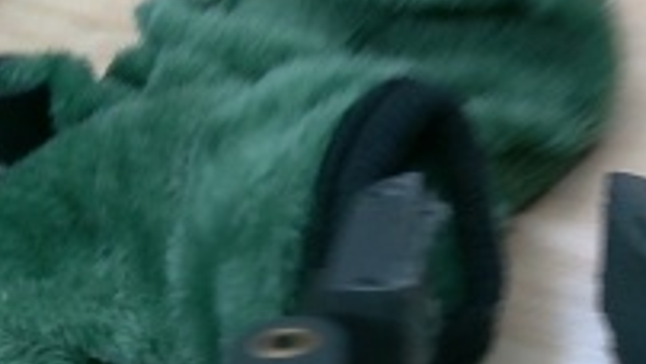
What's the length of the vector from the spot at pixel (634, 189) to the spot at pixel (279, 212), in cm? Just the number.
5.3

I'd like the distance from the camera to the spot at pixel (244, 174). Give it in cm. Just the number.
13.0

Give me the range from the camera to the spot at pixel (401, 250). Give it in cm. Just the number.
7.7

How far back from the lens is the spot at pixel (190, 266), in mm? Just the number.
123

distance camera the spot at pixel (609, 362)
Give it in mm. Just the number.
113

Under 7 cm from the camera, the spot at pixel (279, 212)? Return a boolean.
False

